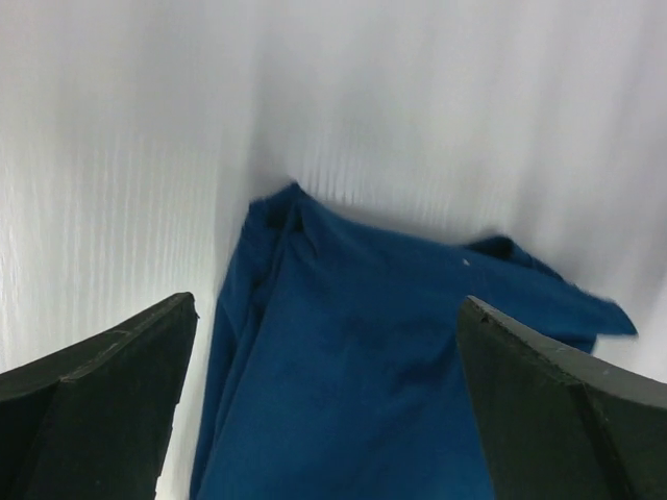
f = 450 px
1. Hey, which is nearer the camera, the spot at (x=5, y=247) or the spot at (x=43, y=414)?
The spot at (x=43, y=414)
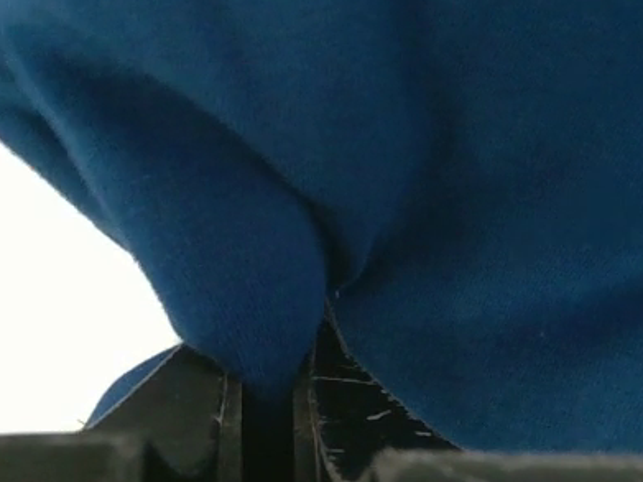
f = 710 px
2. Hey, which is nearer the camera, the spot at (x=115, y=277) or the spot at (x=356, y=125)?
The spot at (x=356, y=125)
